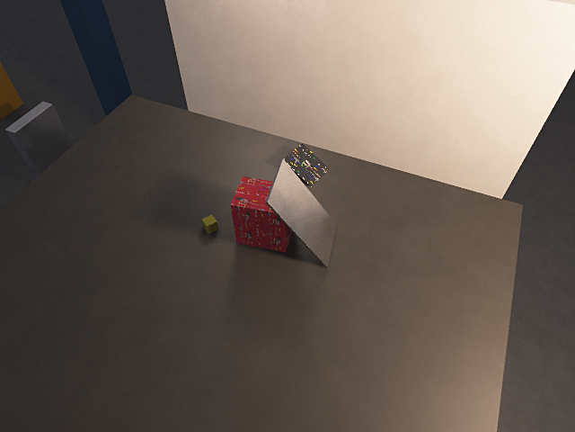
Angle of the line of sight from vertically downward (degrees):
40
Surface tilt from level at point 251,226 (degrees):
90
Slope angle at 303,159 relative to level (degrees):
23
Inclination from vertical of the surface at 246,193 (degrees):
90
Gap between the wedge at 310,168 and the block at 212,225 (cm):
18.8
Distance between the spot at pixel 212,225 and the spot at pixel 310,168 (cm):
24.0
